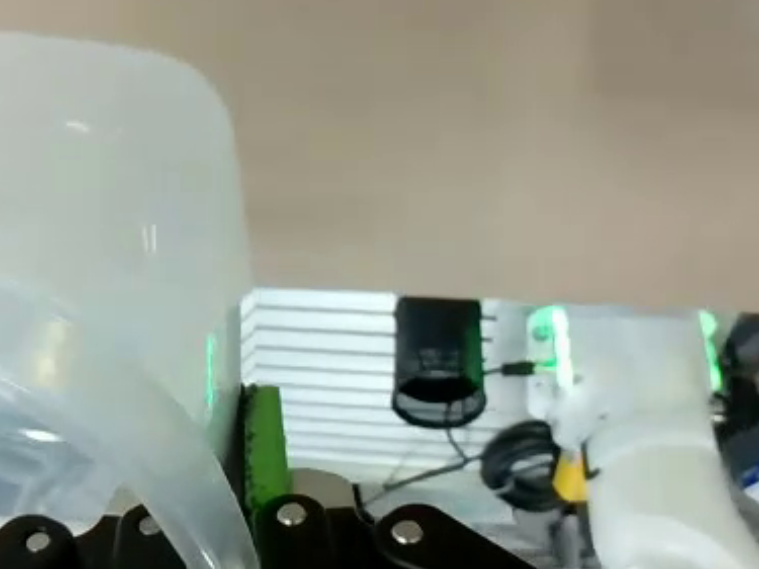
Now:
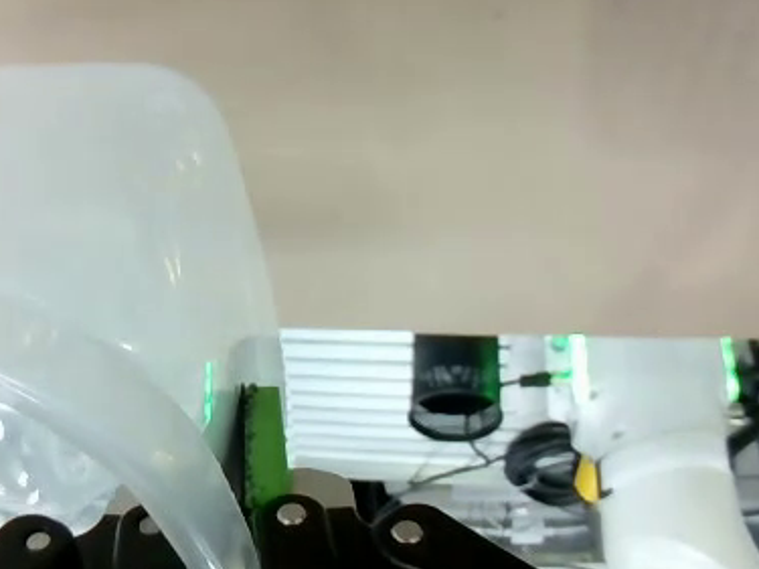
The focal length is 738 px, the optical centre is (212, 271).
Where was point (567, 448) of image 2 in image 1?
[546, 447]
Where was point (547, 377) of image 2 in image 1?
[530, 366]
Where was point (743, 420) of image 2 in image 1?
[724, 417]
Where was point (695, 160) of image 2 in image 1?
[685, 112]
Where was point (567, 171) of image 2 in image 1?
[563, 117]
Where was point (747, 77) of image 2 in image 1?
[735, 28]
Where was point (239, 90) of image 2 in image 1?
[247, 22]
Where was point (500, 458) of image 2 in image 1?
[478, 458]
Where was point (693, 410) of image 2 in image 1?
[679, 390]
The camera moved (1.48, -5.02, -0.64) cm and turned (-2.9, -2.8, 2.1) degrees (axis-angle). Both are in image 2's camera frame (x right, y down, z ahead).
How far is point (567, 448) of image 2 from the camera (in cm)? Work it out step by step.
Same point in image 1: (546, 447)
Lens distortion: too large to triangulate
Estimated depth ≈ 71.7 cm
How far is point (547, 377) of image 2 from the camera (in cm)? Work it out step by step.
Same point in image 1: (530, 366)
Lens distortion: too large to triangulate
Estimated depth ≈ 59.1 cm
